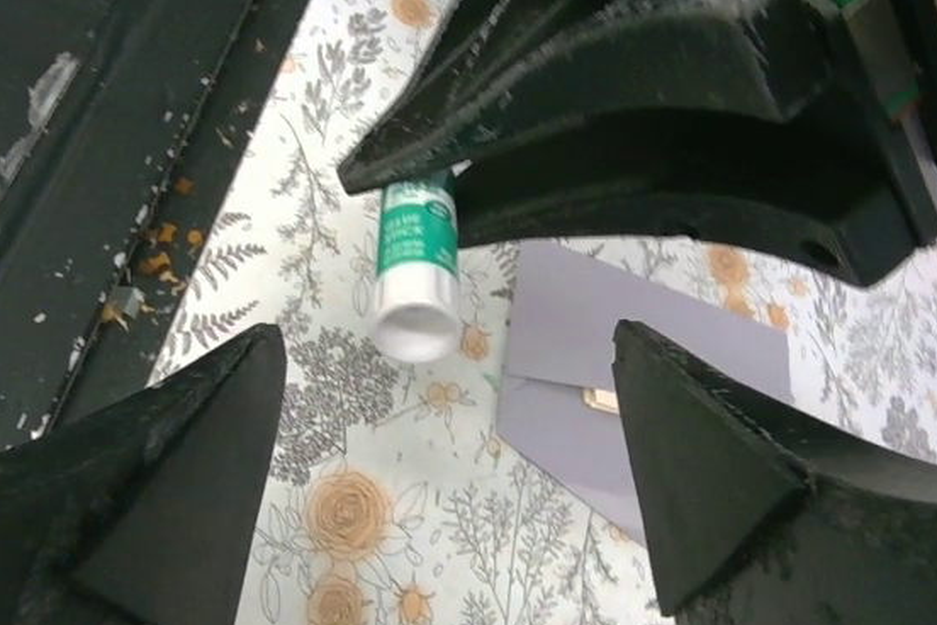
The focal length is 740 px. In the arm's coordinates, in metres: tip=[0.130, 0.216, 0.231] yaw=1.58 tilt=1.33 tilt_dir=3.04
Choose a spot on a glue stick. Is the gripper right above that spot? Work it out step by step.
Glue stick: at (415, 299)
Going straight down, the gripper lands at: (435, 346)
Offset right in the picture ≈ -0.007 m
Offset up in the picture ≈ 0.008 m
Picture right, in the arm's axes = (cos(yaw), sin(yaw)) = (cos(1.58), sin(1.58)) = (-0.009, 1.000)
Picture up, in the arm's axes = (-sin(yaw), cos(yaw)) = (-1.000, -0.009)
Move = offset right × picture right + offset up × picture up = -0.007 × (-0.009, 1.000) + 0.008 × (-1.000, -0.009) = (-0.008, -0.007) m
Target = tip + move = (0.130, 0.216) + (-0.008, -0.007) = (0.122, 0.209) m
Distance to move = √((-0.008)² + (-0.007)²) = 0.011 m
Lined up (within 0.02 m)? 0.011 < 0.02, so yes
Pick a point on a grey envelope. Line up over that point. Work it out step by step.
Grey envelope: at (576, 292)
Going straight down, the gripper lands at: (435, 346)
Offset right in the picture ≈ 0.191 m
Offset up in the picture ≈ 0.120 m
Picture right, in the arm's axes = (cos(yaw), sin(yaw)) = (cos(1.58), sin(1.58)) = (-0.009, 1.000)
Picture up, in the arm's axes = (-sin(yaw), cos(yaw)) = (-1.000, -0.009)
Move = offset right × picture right + offset up × picture up = 0.191 × (-0.009, 1.000) + 0.120 × (-1.000, -0.009) = (-0.122, 0.190) m
Target = tip + move = (0.130, 0.216) + (-0.122, 0.190) = (0.008, 0.406) m
Distance to move = √((-0.122)² + 0.190²) = 0.226 m
Lined up before the move (within 0.02 m)? 0.226 ≥ 0.02, so no
